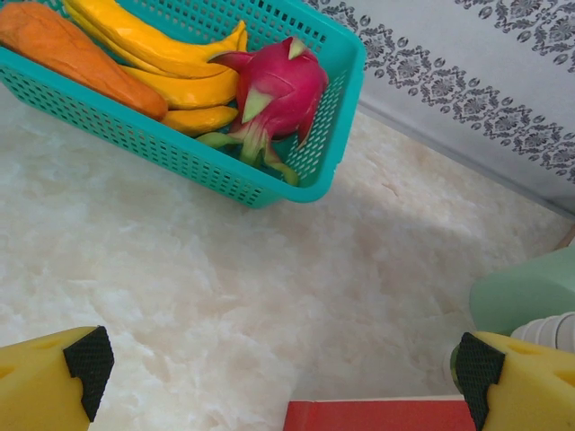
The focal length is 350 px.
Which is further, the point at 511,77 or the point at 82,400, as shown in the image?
the point at 511,77

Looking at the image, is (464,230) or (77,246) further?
(464,230)

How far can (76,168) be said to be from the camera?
0.35 metres

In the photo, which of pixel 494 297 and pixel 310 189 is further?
pixel 494 297

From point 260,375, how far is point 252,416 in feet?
0.11

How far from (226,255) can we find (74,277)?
5.48 inches

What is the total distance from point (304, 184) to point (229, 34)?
22.0cm

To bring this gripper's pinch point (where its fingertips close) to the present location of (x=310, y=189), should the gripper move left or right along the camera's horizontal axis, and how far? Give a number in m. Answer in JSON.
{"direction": "right", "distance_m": 0.024}

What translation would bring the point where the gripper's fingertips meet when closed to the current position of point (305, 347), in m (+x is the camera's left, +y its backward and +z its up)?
(-0.023, -0.260, -0.095)

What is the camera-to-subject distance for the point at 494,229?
52.9cm

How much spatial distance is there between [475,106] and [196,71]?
0.41 metres

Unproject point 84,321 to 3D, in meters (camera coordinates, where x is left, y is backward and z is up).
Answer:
(0.167, -0.296, -0.087)

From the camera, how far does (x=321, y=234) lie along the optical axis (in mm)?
417

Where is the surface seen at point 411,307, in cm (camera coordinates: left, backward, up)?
(-15.5, -41.8, -10.6)

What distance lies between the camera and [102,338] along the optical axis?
0.09m

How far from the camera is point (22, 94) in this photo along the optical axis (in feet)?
1.09

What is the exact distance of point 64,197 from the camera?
1.092ft

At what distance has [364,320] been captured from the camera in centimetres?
38.9

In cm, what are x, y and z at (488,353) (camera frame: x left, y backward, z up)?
(-4.8, -8.2, -3.2)

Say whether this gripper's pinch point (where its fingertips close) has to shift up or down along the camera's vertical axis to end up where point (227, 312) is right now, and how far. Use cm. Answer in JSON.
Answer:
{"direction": "down", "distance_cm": 5.7}

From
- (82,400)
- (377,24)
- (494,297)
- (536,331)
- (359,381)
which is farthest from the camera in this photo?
(377,24)

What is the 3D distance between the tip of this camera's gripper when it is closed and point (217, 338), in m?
0.25

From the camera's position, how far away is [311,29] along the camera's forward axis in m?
0.43

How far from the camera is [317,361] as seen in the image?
35.1 cm

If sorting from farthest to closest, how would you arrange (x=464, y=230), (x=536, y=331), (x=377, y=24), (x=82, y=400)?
(x=464, y=230) → (x=377, y=24) → (x=536, y=331) → (x=82, y=400)

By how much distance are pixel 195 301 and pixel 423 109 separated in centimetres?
45.0

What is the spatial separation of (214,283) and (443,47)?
424mm
